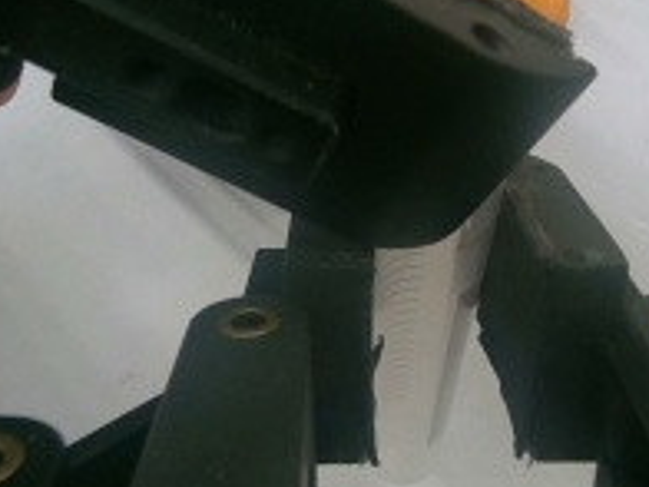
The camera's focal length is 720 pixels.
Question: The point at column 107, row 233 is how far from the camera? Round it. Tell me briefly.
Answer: Around 9 in.

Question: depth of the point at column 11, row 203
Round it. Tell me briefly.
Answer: Roughly 9 in.

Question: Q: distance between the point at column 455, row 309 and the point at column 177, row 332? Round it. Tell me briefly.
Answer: 5 in

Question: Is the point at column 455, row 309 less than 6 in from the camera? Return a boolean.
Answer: true

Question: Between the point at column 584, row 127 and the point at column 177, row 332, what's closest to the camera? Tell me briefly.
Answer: The point at column 177, row 332, I think.

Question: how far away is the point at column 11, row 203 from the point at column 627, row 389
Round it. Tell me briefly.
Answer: roughly 8 in

